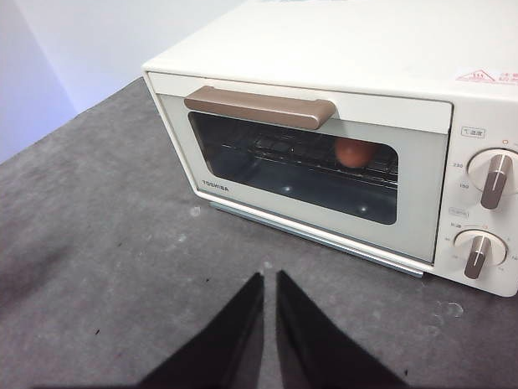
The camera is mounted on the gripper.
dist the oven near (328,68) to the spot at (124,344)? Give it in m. 0.322m
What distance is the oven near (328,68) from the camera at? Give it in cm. 28.9cm
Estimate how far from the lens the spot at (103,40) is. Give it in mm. 1097mm
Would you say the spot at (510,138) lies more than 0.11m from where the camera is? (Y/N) Y
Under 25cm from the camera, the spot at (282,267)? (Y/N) N
